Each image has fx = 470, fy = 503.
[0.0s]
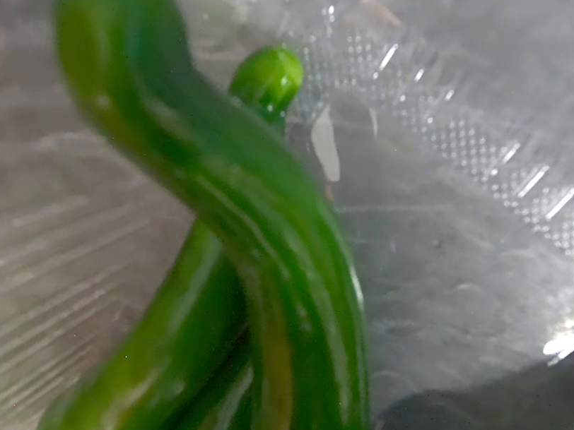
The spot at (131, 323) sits 12 centimeters from the camera.
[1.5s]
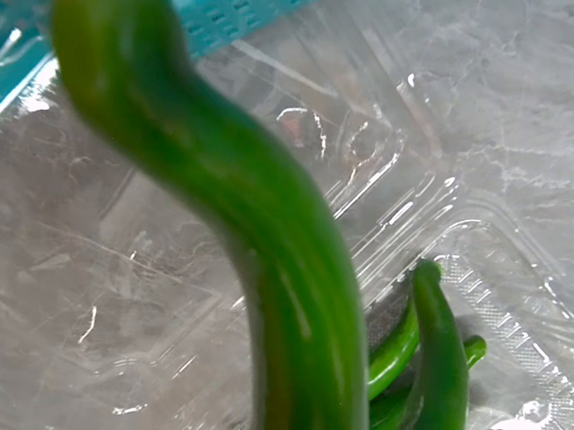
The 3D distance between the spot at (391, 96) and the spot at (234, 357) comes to 14 centimeters.
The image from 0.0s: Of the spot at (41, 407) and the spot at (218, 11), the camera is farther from the spot at (41, 407).
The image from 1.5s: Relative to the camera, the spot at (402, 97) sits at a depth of 23 centimeters.
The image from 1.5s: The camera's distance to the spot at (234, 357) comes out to 24 centimeters.
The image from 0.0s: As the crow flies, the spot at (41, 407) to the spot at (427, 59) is 13 centimeters.
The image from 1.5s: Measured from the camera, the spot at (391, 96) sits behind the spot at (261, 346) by 15 centimeters.
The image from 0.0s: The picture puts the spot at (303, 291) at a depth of 7 centimeters.
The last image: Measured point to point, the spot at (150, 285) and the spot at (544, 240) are 19 centimeters apart.
